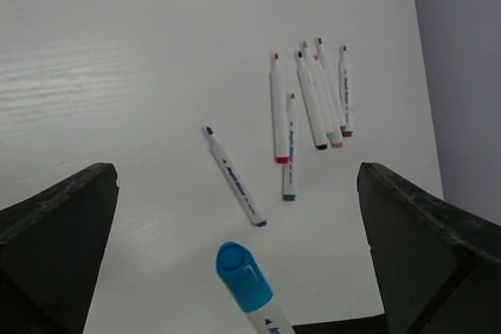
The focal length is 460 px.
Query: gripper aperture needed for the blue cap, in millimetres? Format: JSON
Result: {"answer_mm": 12}
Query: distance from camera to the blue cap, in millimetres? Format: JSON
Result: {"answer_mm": 151}
